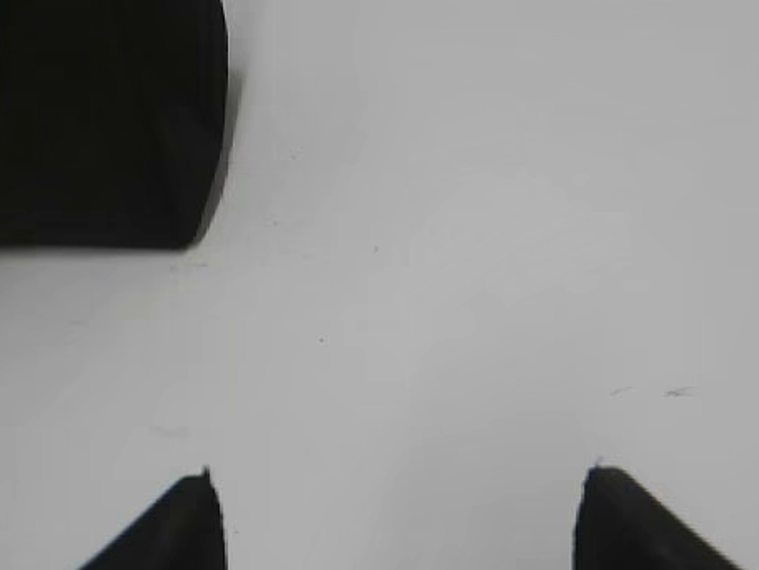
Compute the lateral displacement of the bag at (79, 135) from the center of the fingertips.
My estimate is 0.144 m left.
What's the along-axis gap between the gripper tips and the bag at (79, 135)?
Something like 0.291 m.
